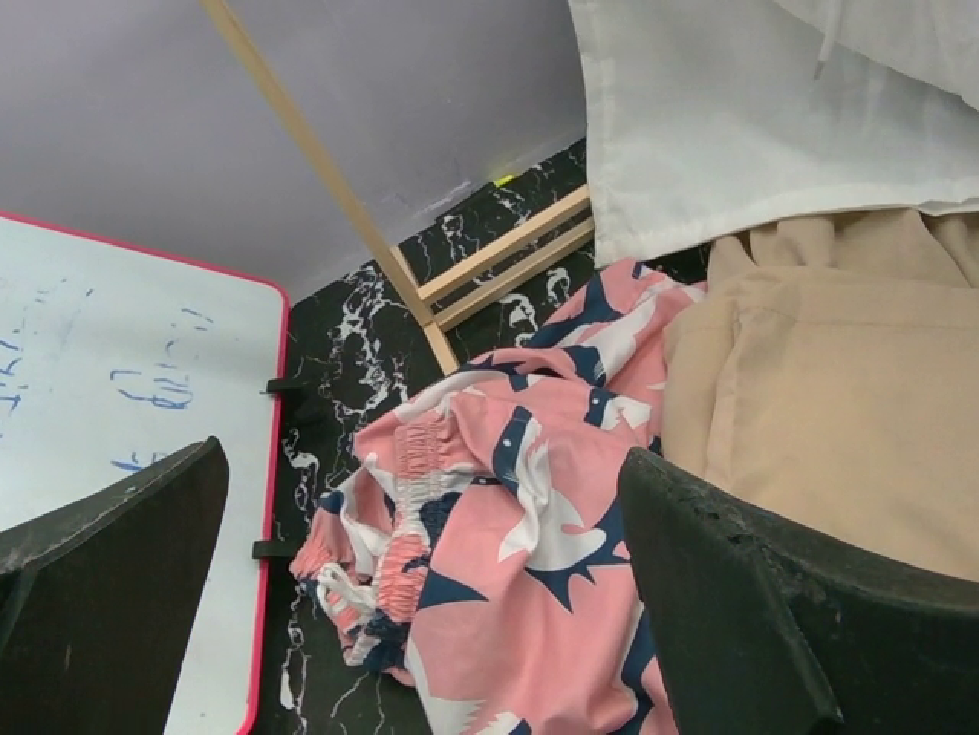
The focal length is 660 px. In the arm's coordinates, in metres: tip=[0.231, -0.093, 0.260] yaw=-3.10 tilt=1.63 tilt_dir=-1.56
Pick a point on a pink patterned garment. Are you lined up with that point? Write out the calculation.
Pink patterned garment: pixel (461, 565)
Where the gripper would land if it went straight down: (628, 705)
Error right in the image ≈ -0.068 m
Error up in the image ≈ 0.073 m
Image right, in the arm's axes = (cos(yaw), sin(yaw)) = (cos(-3.10), sin(-3.10)) = (-0.999, -0.042)
Image up, in the arm's axes = (-sin(yaw), cos(yaw)) = (0.042, -0.999)
Move = error right × image right + error up × image up = -0.068 × (-0.999, -0.042) + 0.073 × (0.042, -0.999) = (0.071, -0.070) m
Target = tip + move = (0.231, -0.093) + (0.071, -0.070) = (0.302, -0.163) m
Distance to move = √(0.071² + (-0.070)²) = 0.100 m
Lined up (within 0.02 m)? 0.100 ≥ 0.02, so no
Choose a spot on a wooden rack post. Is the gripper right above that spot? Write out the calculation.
Wooden rack post: pixel (419, 294)
Where the gripper would land if it went straight down: (628, 705)
Error right in the image ≈ -0.107 m
Error up in the image ≈ 0.338 m
Image right, in the arm's axes = (cos(yaw), sin(yaw)) = (cos(-3.10), sin(-3.10)) = (-0.999, -0.042)
Image up, in the arm's axes = (-sin(yaw), cos(yaw)) = (0.042, -0.999)
Move = error right × image right + error up × image up = -0.107 × (-0.999, -0.042) + 0.338 × (0.042, -0.999) = (0.121, -0.333) m
Target = tip + move = (0.231, -0.093) + (0.121, -0.333) = (0.352, -0.426) m
Distance to move = √(0.121² + (-0.333)²) = 0.354 m
Lined up (within 0.02 m)? 0.354 ≥ 0.02, so no
